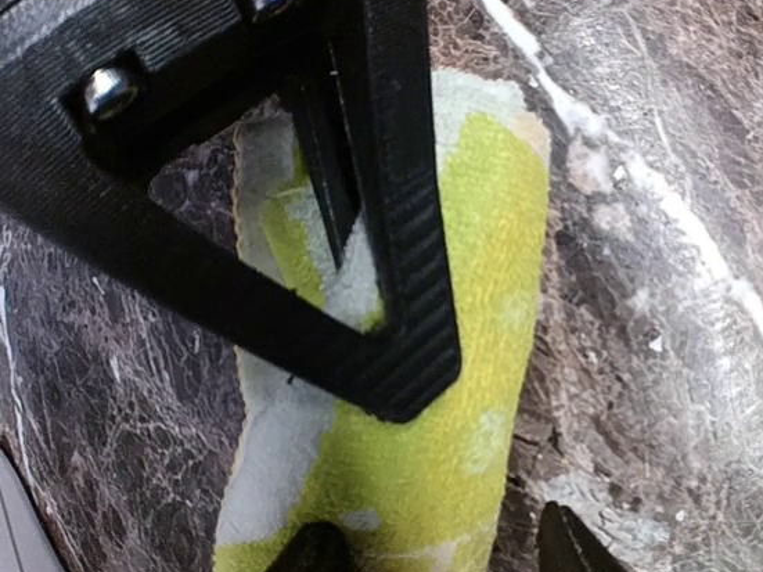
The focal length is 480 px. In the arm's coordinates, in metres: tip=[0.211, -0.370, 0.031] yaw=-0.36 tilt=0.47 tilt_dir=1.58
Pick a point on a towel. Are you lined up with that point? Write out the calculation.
Towel: at (413, 492)
Spot straight below the gripper: (442, 531)
Error right in the image ≈ -0.001 m
Error up in the image ≈ 0.018 m
Image right, in the arm's axes = (cos(yaw), sin(yaw)) = (cos(-0.36), sin(-0.36)) = (0.936, -0.352)
Image up, in the arm's axes = (-sin(yaw), cos(yaw)) = (0.352, 0.936)
Move = error right · image right + error up · image up = -0.001 · (0.936, -0.352) + 0.018 · (0.352, 0.936) = (0.005, 0.017) m
New position = tip + move = (0.211, -0.370) + (0.005, 0.017) = (0.216, -0.353) m
Length of the move = √(0.005² + 0.017²) = 0.018 m
Lined up (within 0.02 m)? 0.018 < 0.02, so yes
